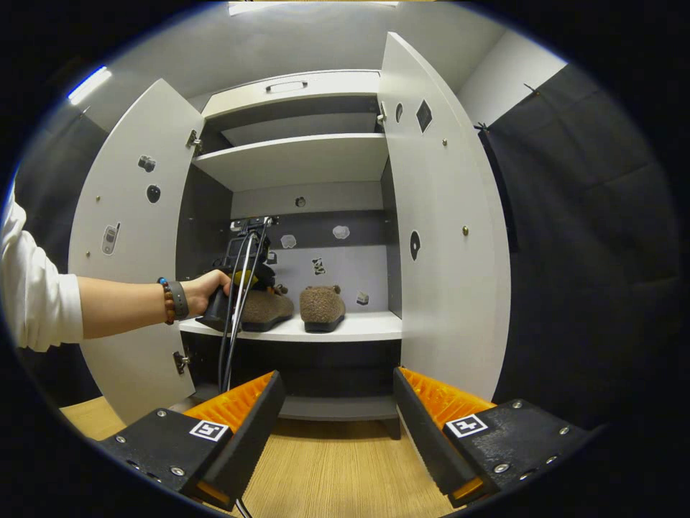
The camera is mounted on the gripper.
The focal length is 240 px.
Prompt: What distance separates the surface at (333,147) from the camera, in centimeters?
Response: Around 46.5 cm.

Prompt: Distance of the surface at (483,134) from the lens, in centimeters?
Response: Around 86.5 cm.

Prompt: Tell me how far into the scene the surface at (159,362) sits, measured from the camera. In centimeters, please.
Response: Around 29.0 cm.

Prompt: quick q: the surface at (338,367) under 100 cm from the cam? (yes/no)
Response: Yes.

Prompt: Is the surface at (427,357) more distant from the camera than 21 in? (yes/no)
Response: No.

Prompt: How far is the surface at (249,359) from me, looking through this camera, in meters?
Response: Around 0.597 m.

